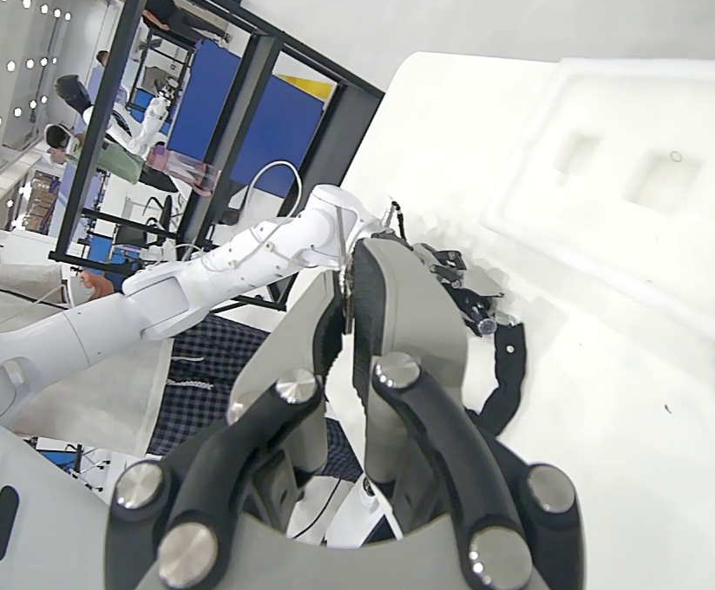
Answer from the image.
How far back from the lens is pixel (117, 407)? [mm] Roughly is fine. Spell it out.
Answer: eight hundred eighty-four millimetres
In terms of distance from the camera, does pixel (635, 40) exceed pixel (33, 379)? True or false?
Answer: true
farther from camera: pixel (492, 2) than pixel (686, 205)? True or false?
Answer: true
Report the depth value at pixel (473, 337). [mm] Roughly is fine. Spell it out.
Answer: five hundred seven millimetres
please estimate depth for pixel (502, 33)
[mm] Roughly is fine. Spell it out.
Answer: one thousand three hundred ninety-four millimetres
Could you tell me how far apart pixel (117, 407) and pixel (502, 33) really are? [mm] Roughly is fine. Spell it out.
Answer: one thousand six hundred forty-four millimetres
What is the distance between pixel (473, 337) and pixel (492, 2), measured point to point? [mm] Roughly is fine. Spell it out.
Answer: one thousand five hundred sixty-one millimetres
